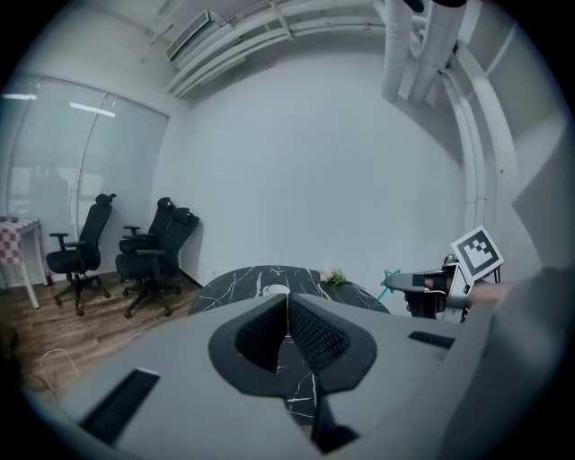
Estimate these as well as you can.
With point (x=272, y=177) set to zero depth, point (x=237, y=259) sits at 158 mm.
